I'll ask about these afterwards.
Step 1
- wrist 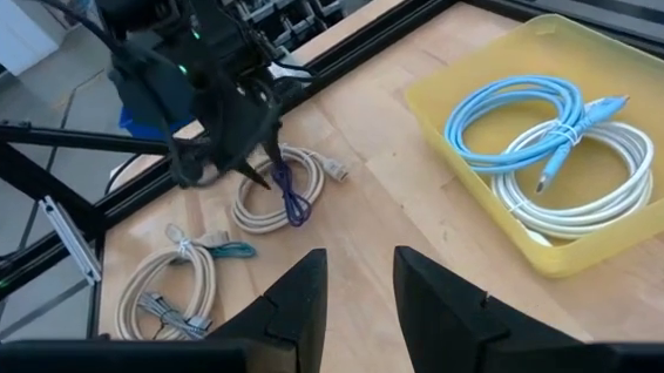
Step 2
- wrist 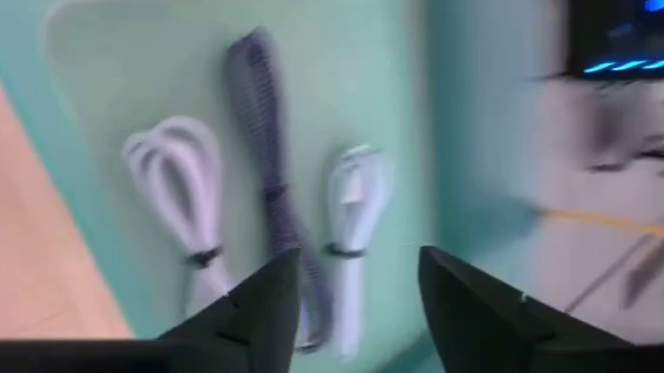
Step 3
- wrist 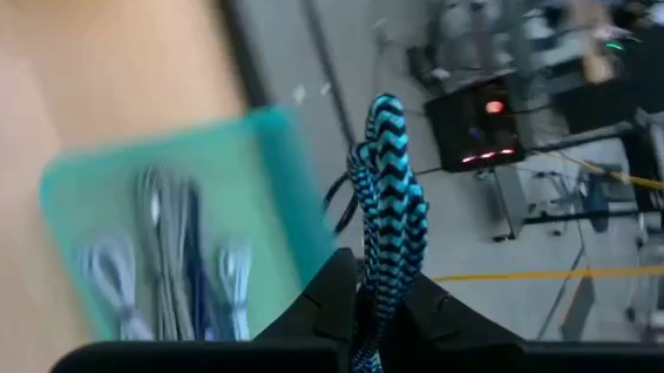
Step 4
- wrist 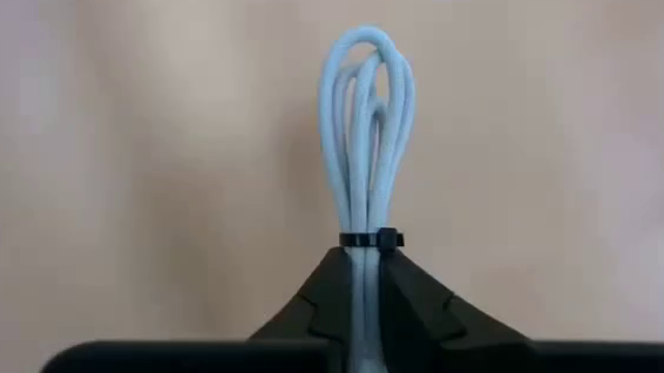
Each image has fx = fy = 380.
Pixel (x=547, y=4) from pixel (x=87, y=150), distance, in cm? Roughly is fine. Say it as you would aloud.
twenty centimetres
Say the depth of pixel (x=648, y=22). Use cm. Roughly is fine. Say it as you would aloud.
nineteen centimetres
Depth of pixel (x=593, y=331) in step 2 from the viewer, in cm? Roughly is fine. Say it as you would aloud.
six centimetres
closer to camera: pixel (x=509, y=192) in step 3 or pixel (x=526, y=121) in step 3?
pixel (x=526, y=121) in step 3
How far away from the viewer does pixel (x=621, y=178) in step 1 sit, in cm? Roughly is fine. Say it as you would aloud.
thirty-five centimetres
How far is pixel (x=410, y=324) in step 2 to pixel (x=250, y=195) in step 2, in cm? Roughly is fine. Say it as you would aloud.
sixteen centimetres
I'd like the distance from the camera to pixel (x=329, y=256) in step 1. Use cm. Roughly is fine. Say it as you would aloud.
forty-three centimetres
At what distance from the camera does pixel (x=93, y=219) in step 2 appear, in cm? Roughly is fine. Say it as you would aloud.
fifteen centimetres
